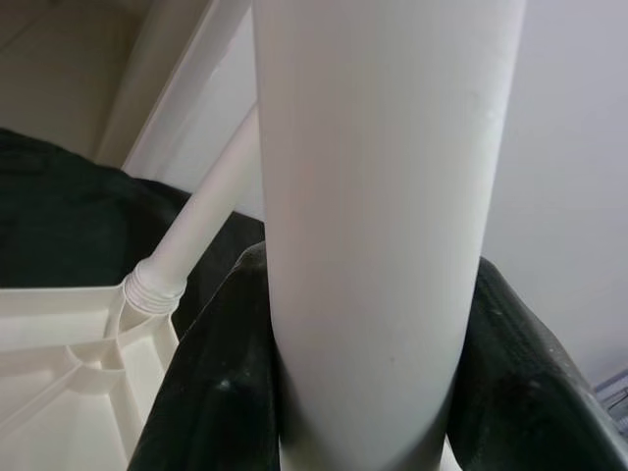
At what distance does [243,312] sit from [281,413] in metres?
0.019

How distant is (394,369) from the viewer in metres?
0.058

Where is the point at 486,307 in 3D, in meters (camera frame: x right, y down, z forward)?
(0.027, 0.011, 0.063)

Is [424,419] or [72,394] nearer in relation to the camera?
[424,419]

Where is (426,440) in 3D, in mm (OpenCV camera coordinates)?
(17, 32, 63)

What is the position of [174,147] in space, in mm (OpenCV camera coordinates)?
(-188, -115, 526)

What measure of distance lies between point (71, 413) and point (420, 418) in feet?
0.942

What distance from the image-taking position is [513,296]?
2.53 inches

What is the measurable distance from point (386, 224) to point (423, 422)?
32mm

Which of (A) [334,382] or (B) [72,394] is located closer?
(A) [334,382]

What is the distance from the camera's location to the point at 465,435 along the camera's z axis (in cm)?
6.0

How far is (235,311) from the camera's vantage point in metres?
0.062

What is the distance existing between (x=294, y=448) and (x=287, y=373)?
1.3 centimetres

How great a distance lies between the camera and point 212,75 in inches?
18.39

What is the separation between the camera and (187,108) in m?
0.495

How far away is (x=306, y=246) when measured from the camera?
5.6 centimetres

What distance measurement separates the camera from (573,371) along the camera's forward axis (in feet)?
0.183

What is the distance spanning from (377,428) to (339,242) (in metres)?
0.029

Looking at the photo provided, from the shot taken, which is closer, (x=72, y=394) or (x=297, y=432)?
(x=297, y=432)

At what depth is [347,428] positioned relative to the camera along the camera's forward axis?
61mm
